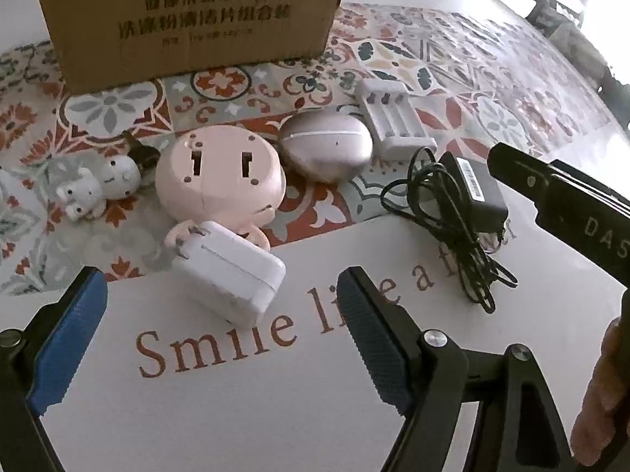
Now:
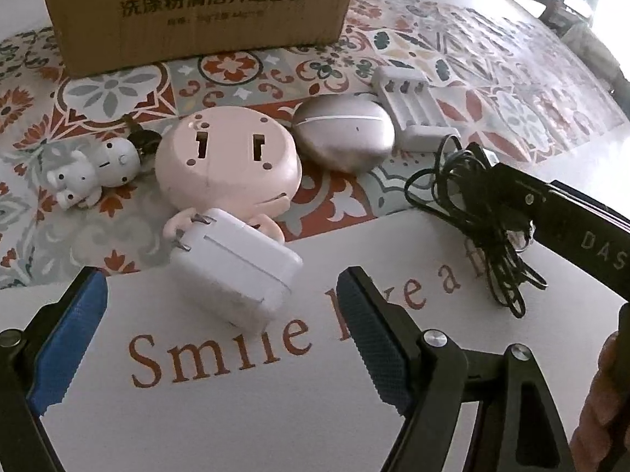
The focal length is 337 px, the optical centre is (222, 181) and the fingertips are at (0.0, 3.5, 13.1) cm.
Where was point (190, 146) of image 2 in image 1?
[186, 165]
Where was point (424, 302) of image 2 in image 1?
[398, 299]
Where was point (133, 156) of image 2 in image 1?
[135, 172]
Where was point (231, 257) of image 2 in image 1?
[225, 263]
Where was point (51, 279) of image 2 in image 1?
[64, 285]
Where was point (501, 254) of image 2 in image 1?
[471, 255]
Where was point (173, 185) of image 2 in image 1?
[171, 199]
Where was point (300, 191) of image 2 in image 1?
[285, 201]
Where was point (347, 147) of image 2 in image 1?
[328, 160]
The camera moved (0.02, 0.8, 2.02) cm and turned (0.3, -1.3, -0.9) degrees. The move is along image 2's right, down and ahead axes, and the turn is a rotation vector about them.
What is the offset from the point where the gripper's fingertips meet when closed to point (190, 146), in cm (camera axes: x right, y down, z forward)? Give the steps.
Same point in image 1: (186, 165)
Lens distortion: small
Without the rotation = (186, 165) rotated by (-0.3, 1.3, 0.9) degrees = (194, 166)
Parallax in y = 166 - 146 = 20 px
Pixels from centre = 166 - 181 = -15 px
Depth = (focal length * move down - pixels from centre * move ahead) / parallax = (337 * 0.8 - (-15) * 2.02) / 20 = (269.6 - (-30.3)) / 20 = 299.9 / 20 = 15.0 cm
Right of the camera = (x - centre x) * depth / focal length = (190 - 222) * 15.0 / 337 = -1.4 cm
Down from the camera = (y - centre y) * depth / focal length = (146 - 181) * 15.0 / 337 = -1.6 cm
Offset = (right, down, depth) - fingertips = (-1.4, -1.6, 15.0) - (0.0, 3.5, 13.1) = (-1.4, -5.1, 1.9) cm
Would closing now pinch that exact spot? no
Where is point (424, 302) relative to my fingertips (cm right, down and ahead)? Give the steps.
Same point in image 1: (398, 299)
Lens distortion: too large to triangulate
Estimated depth ≈ 13.9 cm
Right of the camera ≈ 10.2 cm
Down from the camera ≈ 6.1 cm
Offset = (right, down, depth) - fingertips = (10.2, 6.1, 13.9) - (0.0, 3.5, 13.1) = (10.2, 2.6, 0.8) cm
Would closing now pinch that exact spot? no
